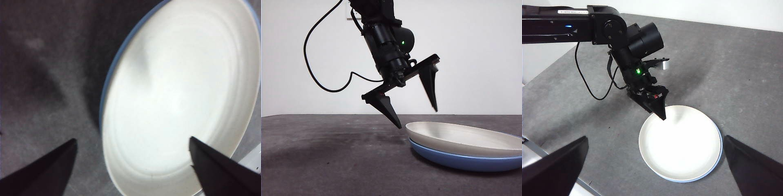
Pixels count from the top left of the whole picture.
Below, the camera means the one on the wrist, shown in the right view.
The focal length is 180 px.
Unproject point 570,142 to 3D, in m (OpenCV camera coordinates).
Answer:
(-0.254, 0.134, 0.547)

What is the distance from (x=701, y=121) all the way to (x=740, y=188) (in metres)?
0.407

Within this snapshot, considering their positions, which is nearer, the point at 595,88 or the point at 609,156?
the point at 609,156

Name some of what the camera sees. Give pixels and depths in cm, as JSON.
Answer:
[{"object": "white plate", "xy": [681, 143], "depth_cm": 48.3}]

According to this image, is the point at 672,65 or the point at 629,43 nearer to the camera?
the point at 629,43

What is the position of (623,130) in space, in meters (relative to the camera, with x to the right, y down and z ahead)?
(-0.095, 0.097, 0.540)

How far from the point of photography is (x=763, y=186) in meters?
0.084

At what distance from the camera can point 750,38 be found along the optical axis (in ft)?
2.307

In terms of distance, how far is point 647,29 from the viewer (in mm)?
370

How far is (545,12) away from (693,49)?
54.6 cm

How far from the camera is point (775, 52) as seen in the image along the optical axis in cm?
63.4

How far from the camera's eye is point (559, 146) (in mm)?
544

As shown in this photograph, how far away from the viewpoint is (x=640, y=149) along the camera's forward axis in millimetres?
466

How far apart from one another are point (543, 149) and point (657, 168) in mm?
351

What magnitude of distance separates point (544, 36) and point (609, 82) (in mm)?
386

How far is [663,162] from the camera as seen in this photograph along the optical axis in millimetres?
457

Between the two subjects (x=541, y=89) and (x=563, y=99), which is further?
(x=541, y=89)

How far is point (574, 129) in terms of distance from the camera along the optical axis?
57.4 cm
